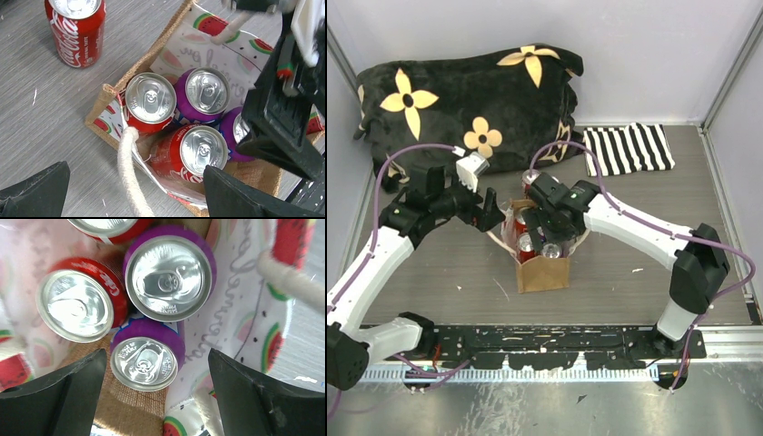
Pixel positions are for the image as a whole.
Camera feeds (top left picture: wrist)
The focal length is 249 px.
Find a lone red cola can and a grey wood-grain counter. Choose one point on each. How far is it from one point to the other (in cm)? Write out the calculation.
Lone red cola can: at (74, 20), depth: about 24.9 cm
Grey wood-grain counter: at (13, 114), depth: about 33.2 cm
Gap across the image: about 13.6 cm
Depth gap = 33.2 - 24.9 = 8.3 cm
Total distance = sqrt(gap across the image^2 + depth gap^2) = sqrt(13.6^2 + 8.3^2) = 15.9 cm
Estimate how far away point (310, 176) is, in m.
0.190
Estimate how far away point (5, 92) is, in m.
0.334
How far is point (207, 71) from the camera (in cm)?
27.1
